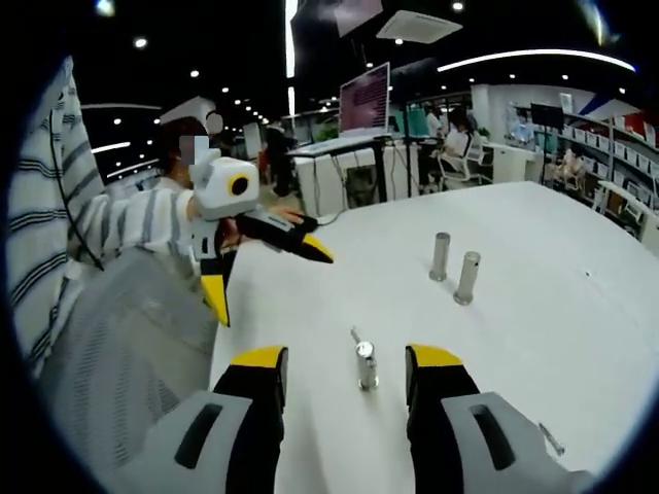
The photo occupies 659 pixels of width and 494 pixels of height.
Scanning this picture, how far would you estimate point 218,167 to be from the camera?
0.193 m

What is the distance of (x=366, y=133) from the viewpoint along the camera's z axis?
63.9 centimetres

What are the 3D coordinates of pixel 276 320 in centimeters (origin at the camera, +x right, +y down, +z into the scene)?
(-8.0, 8.6, 25.7)

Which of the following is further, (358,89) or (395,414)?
(358,89)

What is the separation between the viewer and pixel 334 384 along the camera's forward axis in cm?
17.5

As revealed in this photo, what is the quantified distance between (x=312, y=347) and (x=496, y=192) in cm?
70.5

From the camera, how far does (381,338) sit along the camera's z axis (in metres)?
0.215

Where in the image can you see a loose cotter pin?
(551,442)

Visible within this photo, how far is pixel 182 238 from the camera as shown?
0.238 metres

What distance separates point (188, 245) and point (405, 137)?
183.5 centimetres

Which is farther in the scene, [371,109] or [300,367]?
[371,109]

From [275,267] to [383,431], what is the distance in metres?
0.304

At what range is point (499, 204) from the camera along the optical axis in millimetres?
478

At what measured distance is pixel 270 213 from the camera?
0.921ft

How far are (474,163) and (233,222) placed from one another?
371.8 cm

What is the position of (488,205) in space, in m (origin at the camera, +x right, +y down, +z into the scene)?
(0.400, -0.125, 0.481)

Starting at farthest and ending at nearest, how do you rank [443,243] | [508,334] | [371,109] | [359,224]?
[371,109] > [359,224] > [443,243] > [508,334]

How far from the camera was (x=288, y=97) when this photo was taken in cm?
410.9
